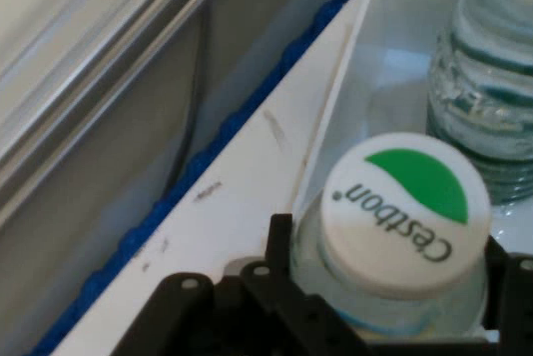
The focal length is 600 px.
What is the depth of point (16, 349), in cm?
62.5
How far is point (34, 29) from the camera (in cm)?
44.2
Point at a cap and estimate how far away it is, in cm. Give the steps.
Pixel: (405, 208)
Edges: (321, 216), (490, 216)
Size in pixels = 490 - 321 = 169 px
Real size ~ 3.6 cm
Distance from the camera = focal length * real size / size in pixels = 600 * 3.6 / 169 = 12.8 cm
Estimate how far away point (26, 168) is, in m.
0.424
